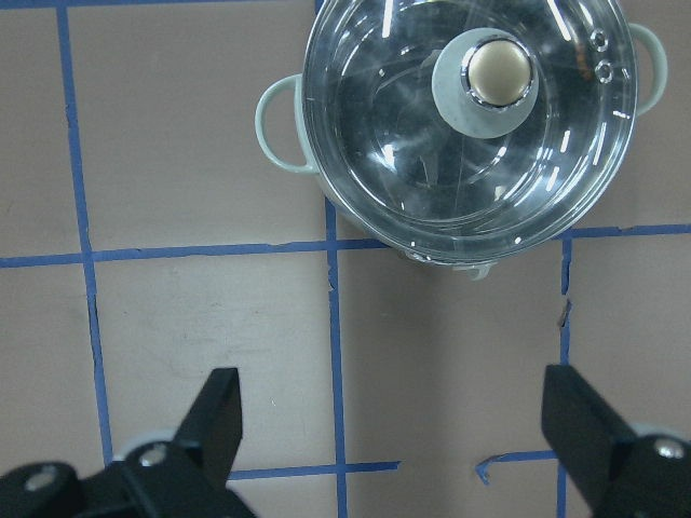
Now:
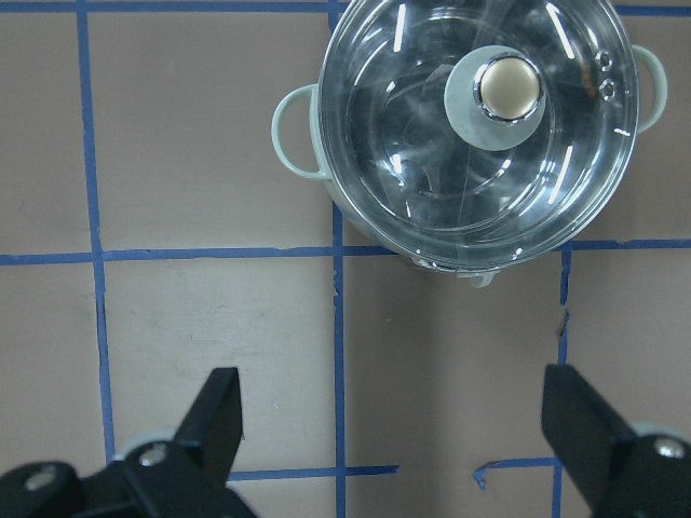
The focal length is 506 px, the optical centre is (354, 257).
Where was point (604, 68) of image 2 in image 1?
[599, 48]
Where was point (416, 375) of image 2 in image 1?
[415, 369]
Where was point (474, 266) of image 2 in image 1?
[469, 258]
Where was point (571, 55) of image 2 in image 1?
[568, 36]
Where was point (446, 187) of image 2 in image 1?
[440, 177]
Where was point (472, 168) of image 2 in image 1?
[466, 157]
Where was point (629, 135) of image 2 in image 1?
[629, 118]
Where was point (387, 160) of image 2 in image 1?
[378, 151]
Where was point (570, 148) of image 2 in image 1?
[567, 133]
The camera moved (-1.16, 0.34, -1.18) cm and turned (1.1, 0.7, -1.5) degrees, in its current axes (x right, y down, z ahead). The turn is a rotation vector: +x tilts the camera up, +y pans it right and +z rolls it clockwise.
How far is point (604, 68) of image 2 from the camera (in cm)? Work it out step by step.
Same point in image 1: (599, 48)
Lens distortion: small
With the camera's turn undone = (599, 48) rotated by (-1.1, -0.7, 1.5) degrees = (595, 67)
Parallax in x = 595 - 604 = -9 px, too small to triangulate
Estimated depth: about 37.8 cm
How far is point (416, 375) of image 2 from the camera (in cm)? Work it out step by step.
Same point in image 1: (415, 369)
Lens distortion: small
With the camera's turn undone = (415, 369) rotated by (-1.1, -0.7, 1.5) degrees = (406, 381)
Parallax in x = 406 - 416 = -10 px
Pixels from centre = 406 - 354 = 52 px
Depth = (focal length * move right - pixels from centre * move ahead) / parallax = (506 * (-1.16) - 52 * (-1.18)) / (-10) = (-586.96 - (-61.36)) / (-10) = -525.6 / (-10) = 52.6 cm
